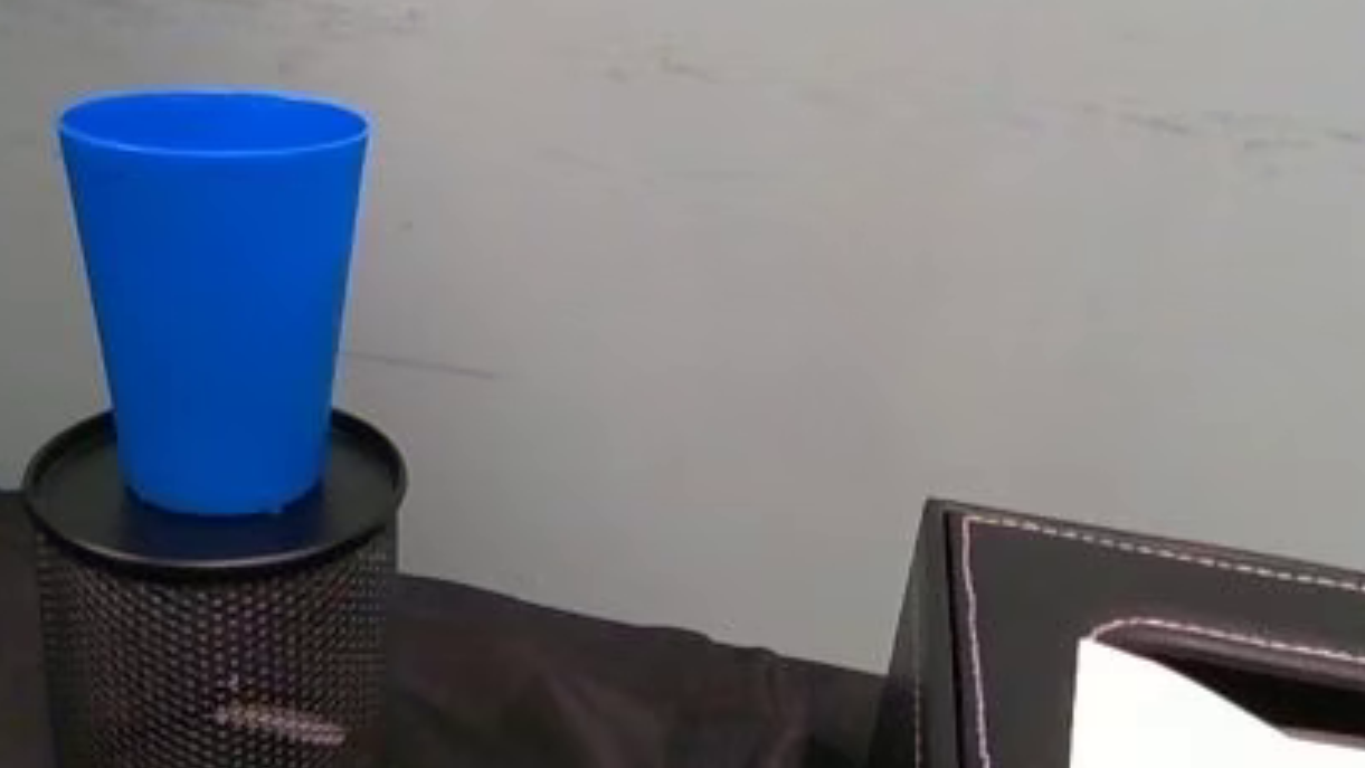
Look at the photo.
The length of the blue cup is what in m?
0.094 meters

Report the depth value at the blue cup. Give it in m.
0.245 meters

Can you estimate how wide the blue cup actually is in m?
0.050 meters

